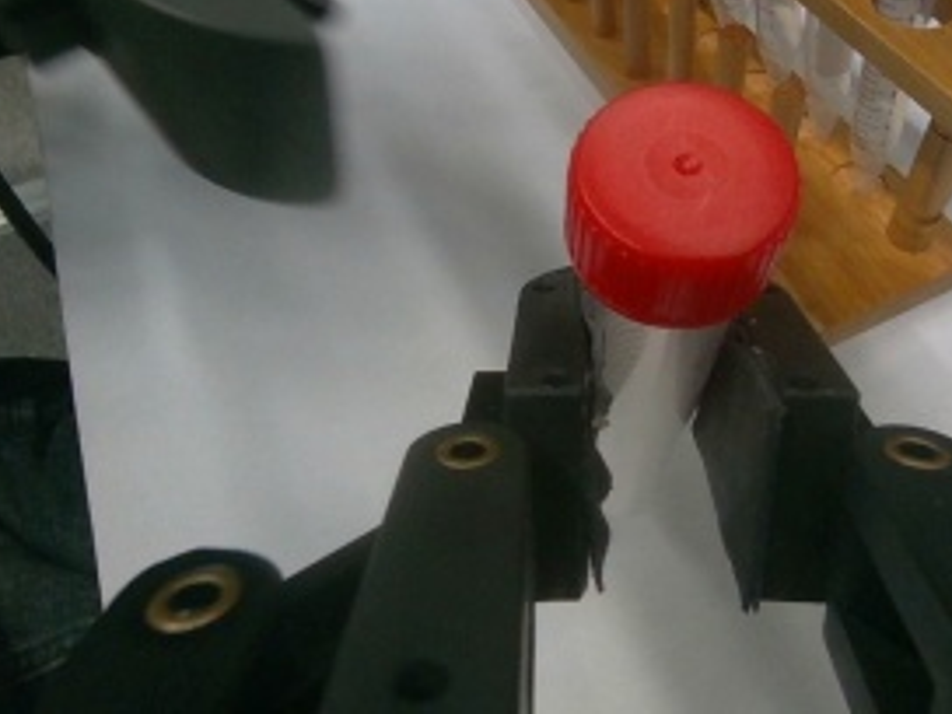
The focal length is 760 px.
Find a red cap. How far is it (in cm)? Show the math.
Pixel: (684, 180)
Edges: (682, 85), (682, 327)
Size in pixels = 327 - 85 = 242 px
Real size ≈ 1.8 cm
Distance from the camera = focal length * real size / size in pixels = 760 * 1.8 / 242 = 5.7 cm
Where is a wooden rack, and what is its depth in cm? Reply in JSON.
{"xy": [880, 253], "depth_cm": 24.9}
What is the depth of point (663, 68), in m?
0.308
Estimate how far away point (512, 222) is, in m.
0.287
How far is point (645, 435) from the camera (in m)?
0.089
